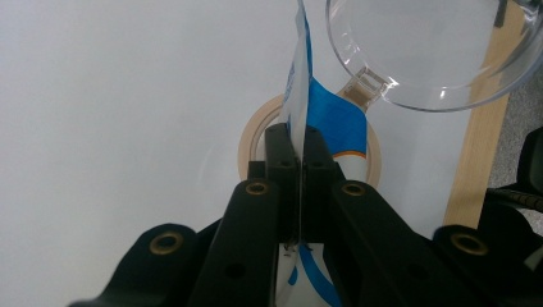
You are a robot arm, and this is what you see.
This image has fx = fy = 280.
depth of the cup at x=428, y=51 ... 270 mm
point x=464, y=207 range from camera ... 255 mm
depth to point x=113, y=220 ... 232 mm
